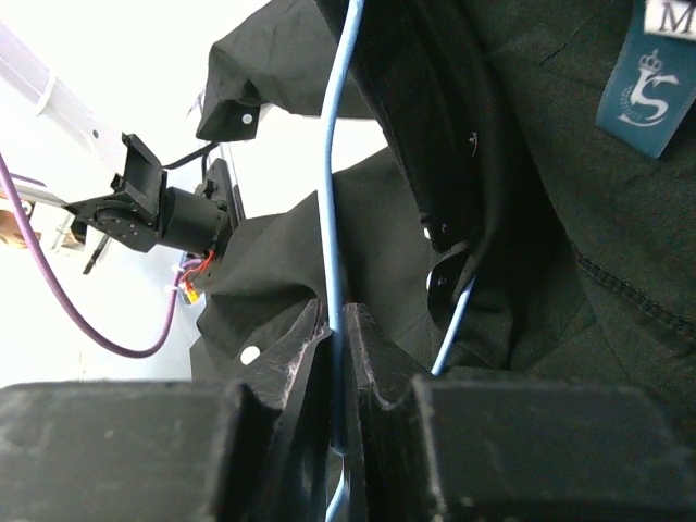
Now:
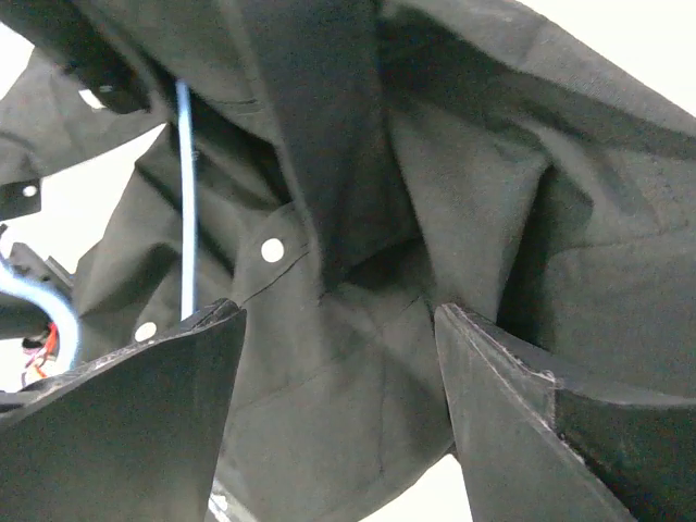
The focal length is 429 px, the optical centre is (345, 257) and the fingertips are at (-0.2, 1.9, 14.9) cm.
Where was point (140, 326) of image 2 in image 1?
[249, 346]
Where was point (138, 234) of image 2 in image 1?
[289, 262]
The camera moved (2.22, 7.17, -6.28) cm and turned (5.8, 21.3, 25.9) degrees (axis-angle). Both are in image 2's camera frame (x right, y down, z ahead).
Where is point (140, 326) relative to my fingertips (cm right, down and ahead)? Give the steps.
In image 1: (249, 346)
Lens distortion: small
Without the rotation = (249, 346) rotated by (-5.8, -21.3, -25.9) degrees = (130, 488)
Shift in y = 488 − 326 = 162 px
Pixels from centre = 488 − 257 = 231 px
Depth = (focal length × move down − pixels from centre × move ahead) ÷ shift = (429 × 7.17 − 231 × (-6.28)) ÷ 162 = (3075.93 − (-1450.68)) ÷ 162 = 4526.61 ÷ 162 = 27.9 cm
Right of the camera = (x − centre x) × depth ÷ focal length = (140 − 345) × 27.9 ÷ 429 = -13.3 cm
Down from the camera = (y − centre y) × depth ÷ focal length = (326 − 257) × 27.9 ÷ 429 = 4.5 cm
From the fingertips = (right, down, depth) − fingertips = (-13.3, 4.5, 27.9) − (-0.2, 1.9, 14.9) = (-13.1, 2.6, 13.0) cm
If I closed now, would that point be between the fingertips? no
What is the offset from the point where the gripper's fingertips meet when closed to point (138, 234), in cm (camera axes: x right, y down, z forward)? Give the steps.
In image 1: (289, 262)
Lens distortion: small
Without the rotation = (289, 262) rotated by (-5.8, -21.3, -25.9) degrees = (134, 374)
Shift in y = 374 − 234 = 140 px
Pixels from centre = 374 − 257 = 117 px
Depth = (focal length × move down − pixels from centre × move ahead) ÷ shift = (429 × 7.17 − 117 × (-6.28)) ÷ 140 = (3075.93 − (-734.76)) ÷ 140 = 3810.69 ÷ 140 = 27.2 cm
Right of the camera = (x − centre x) × depth ÷ focal length = (138 − 345) × 27.2 ÷ 429 = -13.1 cm
Down from the camera = (y − centre y) × depth ÷ focal length = (234 − 257) × 27.2 ÷ 429 = -1.5 cm
From the fingertips = (right, down, depth) − fingertips = (-13.1, -1.5, 27.2) − (-0.2, 1.9, 14.9) = (-12.9, -3.4, 12.3) cm
If I closed now, would that point be between the fingertips? no
